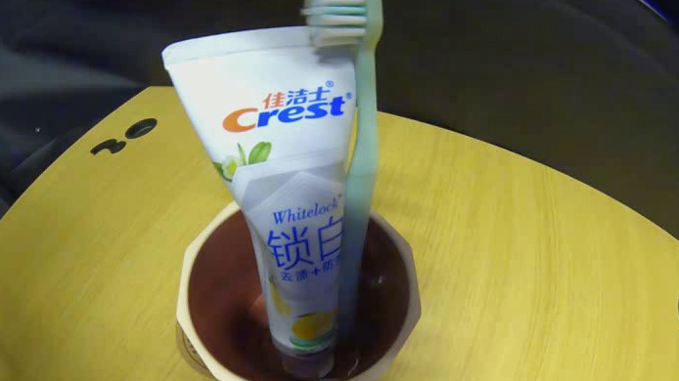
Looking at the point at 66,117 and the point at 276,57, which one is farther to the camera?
the point at 66,117

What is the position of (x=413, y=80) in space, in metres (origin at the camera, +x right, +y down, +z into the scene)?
(0.086, -0.144, 0.334)

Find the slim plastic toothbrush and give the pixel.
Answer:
(363, 148)

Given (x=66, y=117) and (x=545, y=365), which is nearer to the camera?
(x=545, y=365)

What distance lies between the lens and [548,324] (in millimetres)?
205

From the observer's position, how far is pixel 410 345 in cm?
19.9

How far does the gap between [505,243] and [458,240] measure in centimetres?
5.1

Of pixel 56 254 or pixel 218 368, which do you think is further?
pixel 56 254

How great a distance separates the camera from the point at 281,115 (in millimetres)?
73

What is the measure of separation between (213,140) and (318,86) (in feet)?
0.098

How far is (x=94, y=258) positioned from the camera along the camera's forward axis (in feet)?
0.811

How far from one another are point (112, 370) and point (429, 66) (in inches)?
17.44

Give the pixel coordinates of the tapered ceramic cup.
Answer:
[220,302]

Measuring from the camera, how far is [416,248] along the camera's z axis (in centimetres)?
26.4

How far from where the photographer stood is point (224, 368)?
0.083 m

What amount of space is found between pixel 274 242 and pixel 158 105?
0.537 meters

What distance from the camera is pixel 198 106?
0.228 feet

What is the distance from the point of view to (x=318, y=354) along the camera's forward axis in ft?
0.378

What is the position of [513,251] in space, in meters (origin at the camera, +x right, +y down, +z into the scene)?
(0.167, 0.056, 0.262)

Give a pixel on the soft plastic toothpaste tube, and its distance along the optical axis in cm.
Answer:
[283,168], 7.7 cm
